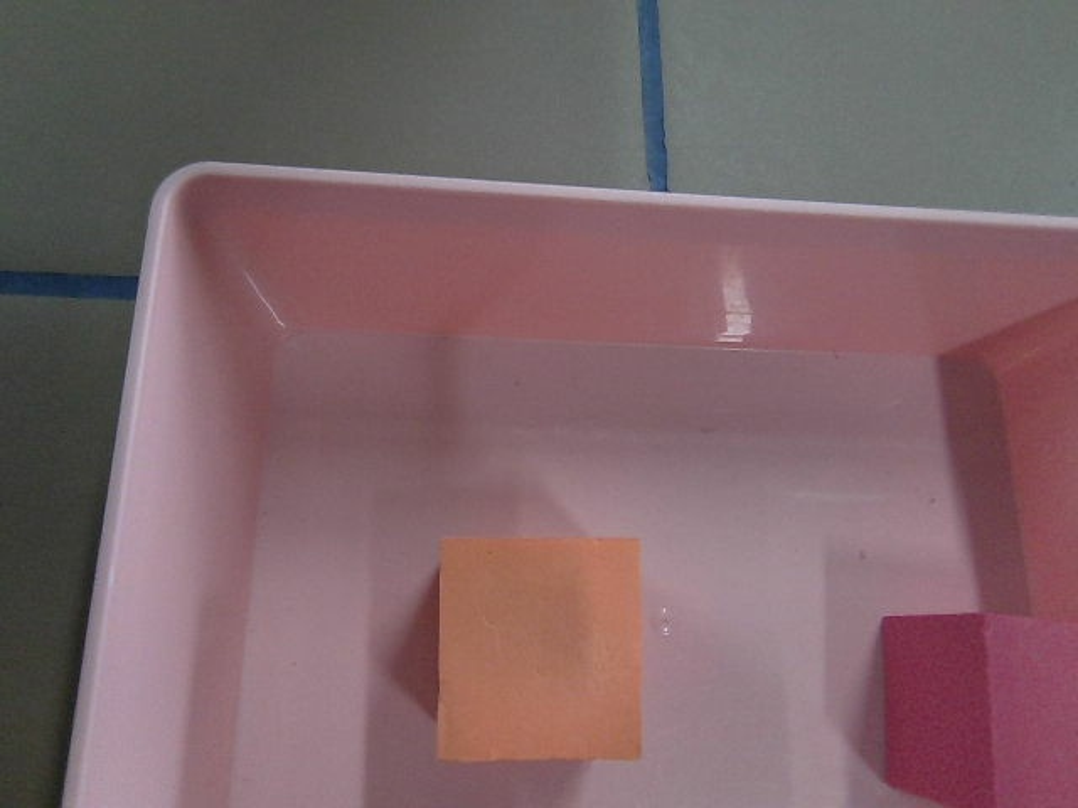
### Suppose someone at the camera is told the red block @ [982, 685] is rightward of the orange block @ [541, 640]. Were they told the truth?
yes

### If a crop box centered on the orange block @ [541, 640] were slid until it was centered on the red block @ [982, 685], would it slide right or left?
right

